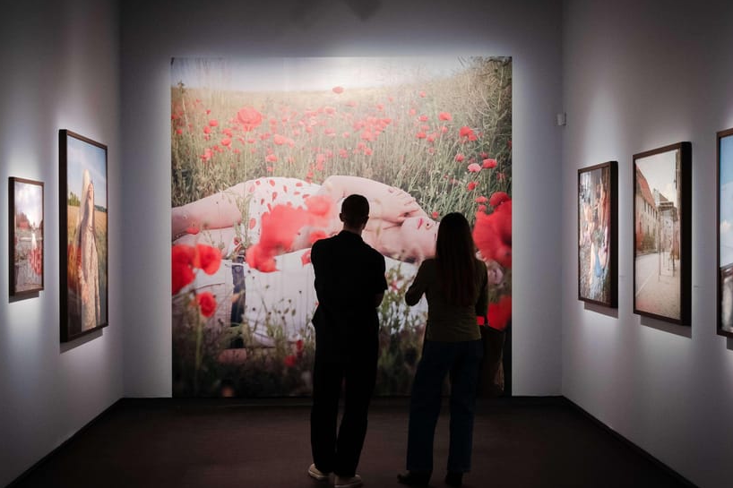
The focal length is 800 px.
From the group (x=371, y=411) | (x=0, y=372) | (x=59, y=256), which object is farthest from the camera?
(x=371, y=411)

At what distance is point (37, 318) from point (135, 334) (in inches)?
85.0

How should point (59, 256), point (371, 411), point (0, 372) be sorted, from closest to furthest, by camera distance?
1. point (0, 372)
2. point (59, 256)
3. point (371, 411)

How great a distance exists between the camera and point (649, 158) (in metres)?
5.45

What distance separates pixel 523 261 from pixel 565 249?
40 centimetres

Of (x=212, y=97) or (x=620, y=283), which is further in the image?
(x=212, y=97)

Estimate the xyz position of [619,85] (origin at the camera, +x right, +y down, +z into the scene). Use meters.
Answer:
(1.91, -1.20, 6.08)

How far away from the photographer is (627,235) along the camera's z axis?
598cm

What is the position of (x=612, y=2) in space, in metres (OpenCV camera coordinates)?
(1.90, -1.87, 6.21)

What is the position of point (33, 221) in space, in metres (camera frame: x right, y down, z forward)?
(-2.18, -0.15, 5.19)

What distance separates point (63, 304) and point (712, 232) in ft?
14.3

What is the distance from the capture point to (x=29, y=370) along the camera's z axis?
5.14 meters

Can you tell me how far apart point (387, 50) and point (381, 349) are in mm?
2810

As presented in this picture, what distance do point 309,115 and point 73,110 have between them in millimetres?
2228

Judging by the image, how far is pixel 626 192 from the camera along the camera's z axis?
5.99 meters

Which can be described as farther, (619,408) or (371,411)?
(371,411)

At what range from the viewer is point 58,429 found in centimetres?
566

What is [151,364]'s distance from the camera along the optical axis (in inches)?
292

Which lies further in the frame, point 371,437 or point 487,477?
point 371,437

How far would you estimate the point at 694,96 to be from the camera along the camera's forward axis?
481 cm

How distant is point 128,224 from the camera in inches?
291

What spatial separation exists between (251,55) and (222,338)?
8.72 feet

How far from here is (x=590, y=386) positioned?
6746 millimetres
